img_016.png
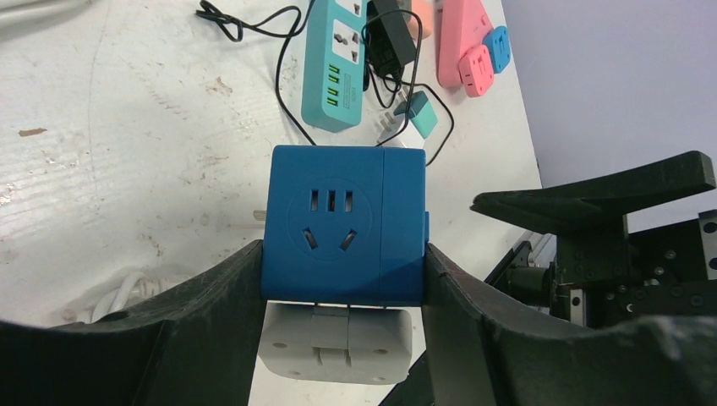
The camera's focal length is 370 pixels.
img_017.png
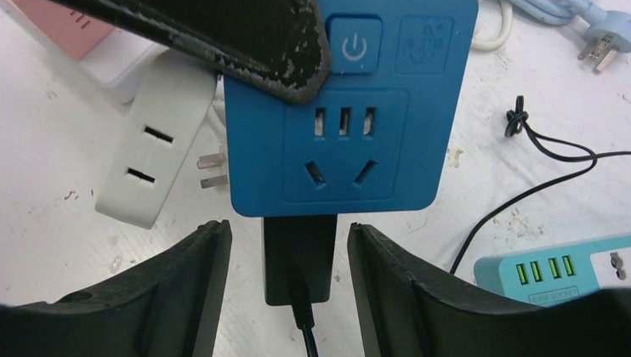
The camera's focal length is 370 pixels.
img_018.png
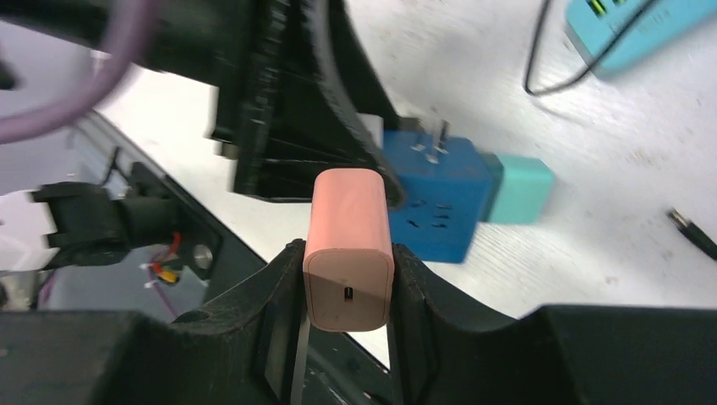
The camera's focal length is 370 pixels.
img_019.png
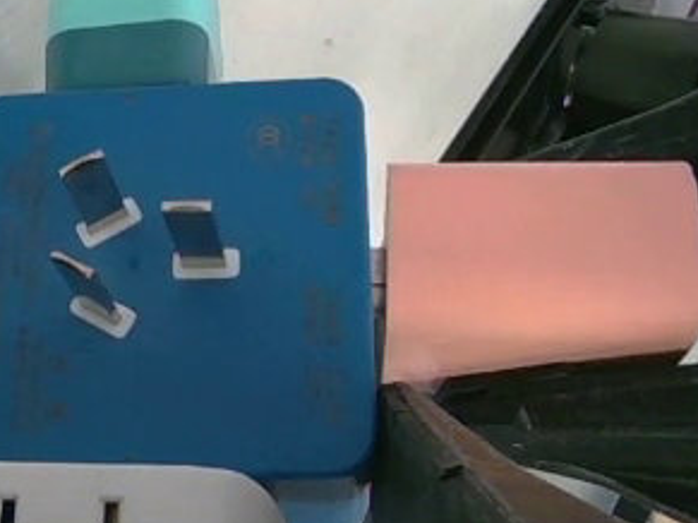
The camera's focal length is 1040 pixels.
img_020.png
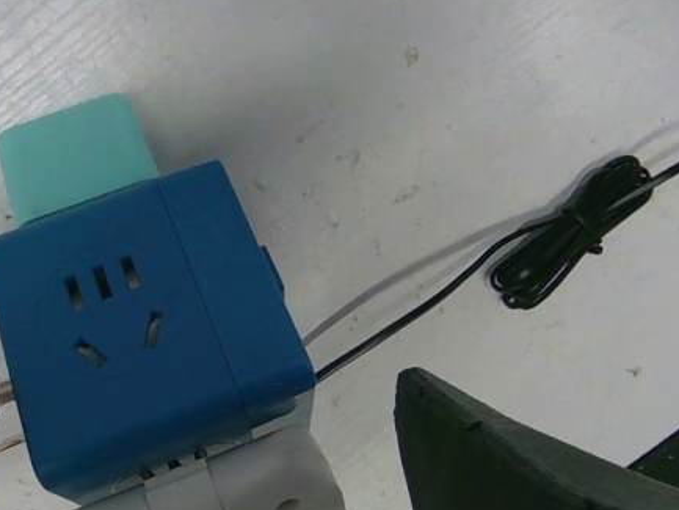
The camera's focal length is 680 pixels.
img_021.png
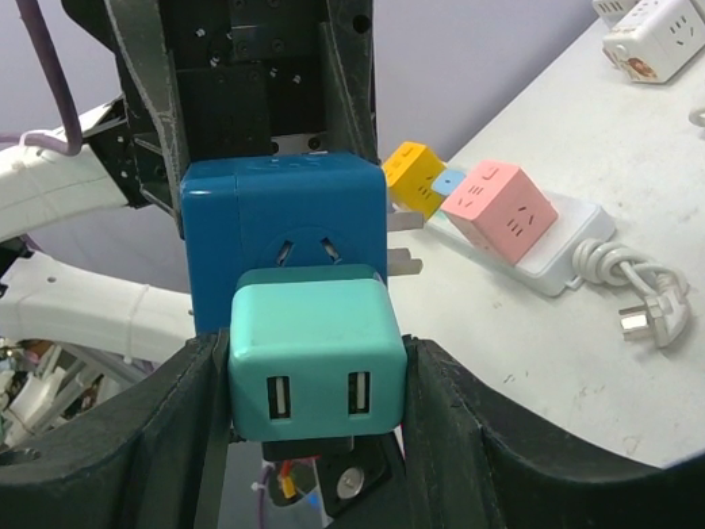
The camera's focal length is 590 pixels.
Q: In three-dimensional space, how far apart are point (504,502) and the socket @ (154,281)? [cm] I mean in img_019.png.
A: 6.0 cm.
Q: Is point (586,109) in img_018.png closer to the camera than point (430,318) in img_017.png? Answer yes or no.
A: No.
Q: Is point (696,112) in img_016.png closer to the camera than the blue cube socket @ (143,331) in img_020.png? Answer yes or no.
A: No.
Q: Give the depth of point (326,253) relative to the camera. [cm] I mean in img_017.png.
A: 13.0 cm.
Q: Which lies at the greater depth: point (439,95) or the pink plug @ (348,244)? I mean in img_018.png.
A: Point (439,95).
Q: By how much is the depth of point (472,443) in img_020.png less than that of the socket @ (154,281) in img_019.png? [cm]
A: 3.4 cm.
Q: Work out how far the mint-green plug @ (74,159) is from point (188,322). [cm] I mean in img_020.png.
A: 6.9 cm.
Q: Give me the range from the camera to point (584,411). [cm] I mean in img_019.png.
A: 15.4 cm.
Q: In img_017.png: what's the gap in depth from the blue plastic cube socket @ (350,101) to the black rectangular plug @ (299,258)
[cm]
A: 4.0 cm.
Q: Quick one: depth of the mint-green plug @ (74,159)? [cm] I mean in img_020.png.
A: 17.5 cm.
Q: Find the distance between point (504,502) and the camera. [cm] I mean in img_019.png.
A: 10.0 cm.
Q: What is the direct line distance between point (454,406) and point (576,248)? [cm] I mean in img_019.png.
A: 3.1 cm.
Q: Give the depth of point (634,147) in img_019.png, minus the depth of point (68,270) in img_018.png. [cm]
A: -50.9 cm.
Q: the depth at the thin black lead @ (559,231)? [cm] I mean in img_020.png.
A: 25.5 cm.
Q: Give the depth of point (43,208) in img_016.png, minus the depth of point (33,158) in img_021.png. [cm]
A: -17.1 cm.
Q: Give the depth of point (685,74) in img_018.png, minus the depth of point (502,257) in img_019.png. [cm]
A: 6.1 cm.
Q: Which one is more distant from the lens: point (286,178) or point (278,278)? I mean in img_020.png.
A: Point (286,178).
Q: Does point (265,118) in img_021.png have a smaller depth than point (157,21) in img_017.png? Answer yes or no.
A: No.
